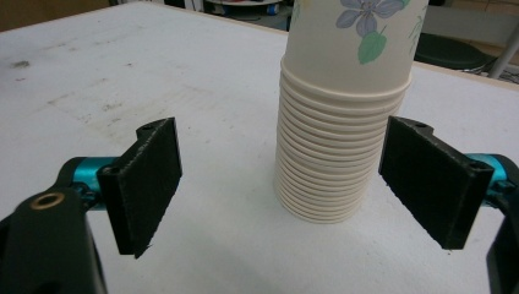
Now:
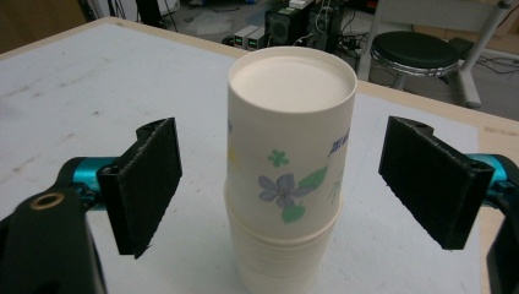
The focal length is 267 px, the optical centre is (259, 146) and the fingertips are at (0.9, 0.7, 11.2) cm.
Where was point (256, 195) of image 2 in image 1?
[333, 23]
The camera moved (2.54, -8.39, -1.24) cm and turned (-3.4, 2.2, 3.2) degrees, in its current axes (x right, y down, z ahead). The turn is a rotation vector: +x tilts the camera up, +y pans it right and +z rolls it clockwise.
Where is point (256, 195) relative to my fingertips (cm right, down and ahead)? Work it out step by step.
Match in image 1: (333, 23)
Lens distortion: small
Without the rotation = (333, 23) rotated by (3.4, -2.2, -3.2) degrees = (317, 1)
Shift in y = 1 - 195 = -194 px
Pixels from centre = 1 - 146 = -145 px
Depth = (focal length * move down - pixels from centre * move ahead) / shift = (267 * (-8.39) - (-145) * (-1.24)) / (-194) = (-2240.13 - 179.8) / (-194) = -2419.93 / (-194) = 12.5 cm
Right of the camera = (x - centre x) * depth / focal length = (256 - 259) * 12.5 / 267 = -0.1 cm
Down from the camera = (y - centre y) * depth / focal length = (195 - 146) * 12.5 / 267 = 2.3 cm
Offset = (right, down, depth) - fingertips = (-0.1, 2.3, 12.5) - (0.9, 0.7, 11.2) = (-1.0, 1.6, 1.3) cm
Between the fingers? no
